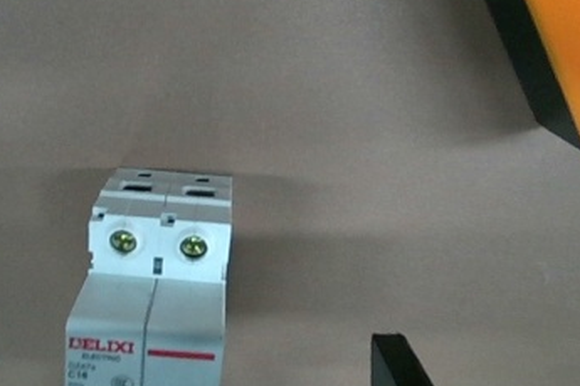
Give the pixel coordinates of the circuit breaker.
(153, 363)
